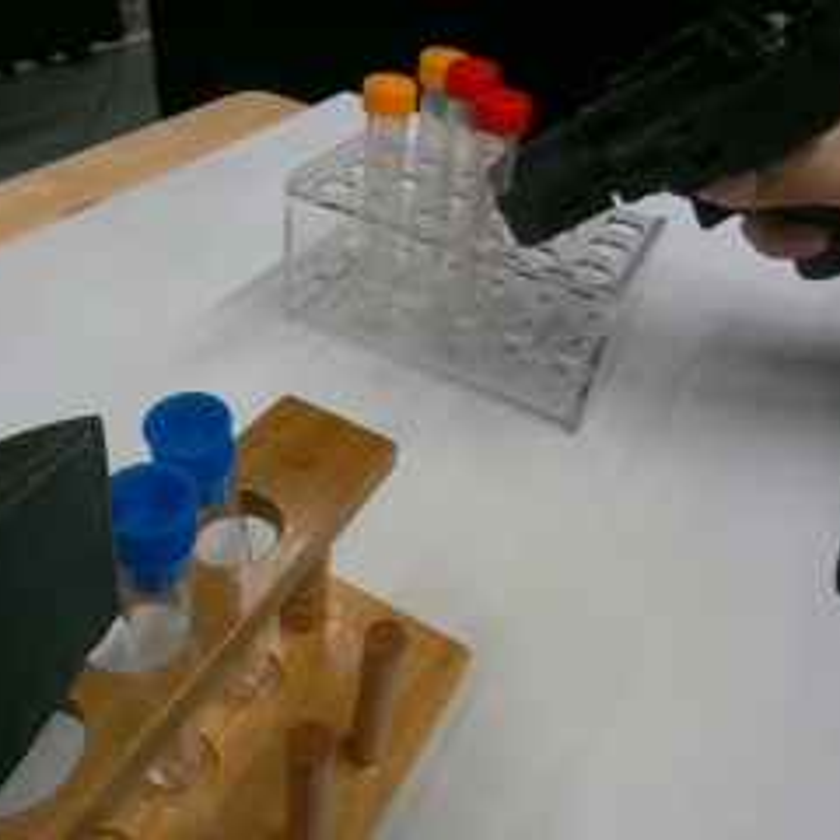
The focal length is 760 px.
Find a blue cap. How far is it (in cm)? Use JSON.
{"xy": [152, 488], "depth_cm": 13.1}
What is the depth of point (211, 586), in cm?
15.8
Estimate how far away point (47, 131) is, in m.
1.941
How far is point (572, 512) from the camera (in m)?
0.300
